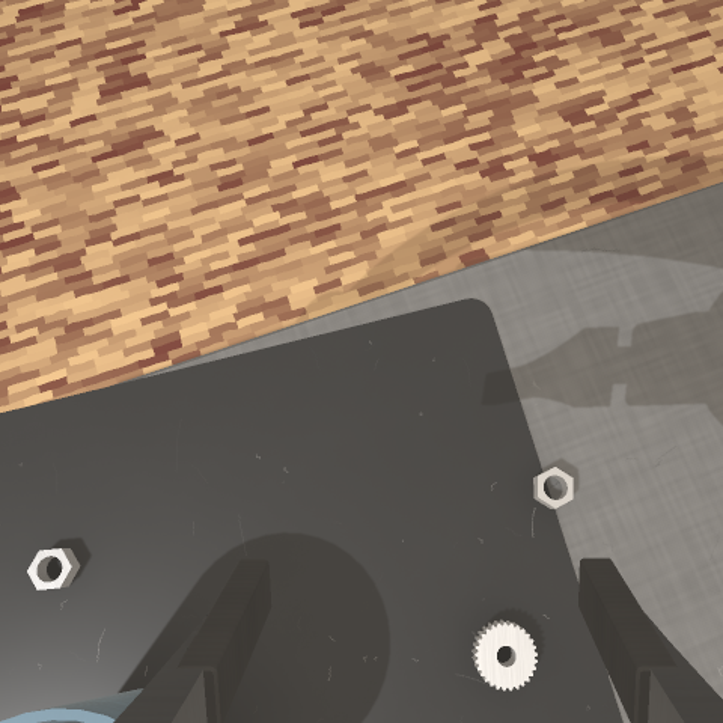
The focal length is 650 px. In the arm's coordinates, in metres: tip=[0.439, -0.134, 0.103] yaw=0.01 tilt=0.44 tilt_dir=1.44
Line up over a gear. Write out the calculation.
Gear: at (518, 657)
Where the gripper would land: (403, 560)
Gap right in the picture: about 0.048 m
Gap up in the picture: about -0.039 m
Picture right, in the arm's axes = (cos(yaw), sin(yaw)) = (cos(0.01), sin(0.01)) = (1.000, 0.010)
Picture up, in the arm's axes = (-sin(yaw), cos(yaw)) = (-0.010, 1.000)
Move = gap right * picture right + gap up * picture up = 0.048 * (1.000, 0.010) + (-0.039) * (-0.010, 1.000) = (0.048, -0.039) m
Target = tip + move = (0.439, -0.134) + (0.048, -0.039) = (0.487, -0.173) m
Distance to move = sqrt(0.048^2 + (-0.039)^2) = 0.062 m
Lined up already (within 0.02 m)? 0.062 >= 0.02, so no
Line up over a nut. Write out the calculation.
Nut: at (565, 488)
Where the gripper would land: (403, 560)
Gap right in the picture: about 0.073 m
Gap up in the picture: about 0.030 m
Picture right, in the arm's axes = (cos(yaw), sin(yaw)) = (cos(0.01), sin(0.01)) = (1.000, 0.010)
Picture up, in the arm's axes = (-sin(yaw), cos(yaw)) = (-0.010, 1.000)
Move = gap right * picture right + gap up * picture up = 0.073 * (1.000, 0.010) + 0.030 * (-0.010, 1.000) = (0.073, 0.031) m
Target = tip + move = (0.439, -0.134) + (0.073, 0.031) = (0.512, -0.103) m
Distance to move = sqrt(0.073^2 + 0.031^2) = 0.079 m
Lined up already (within 0.02 m)? 0.079 >= 0.02, so no
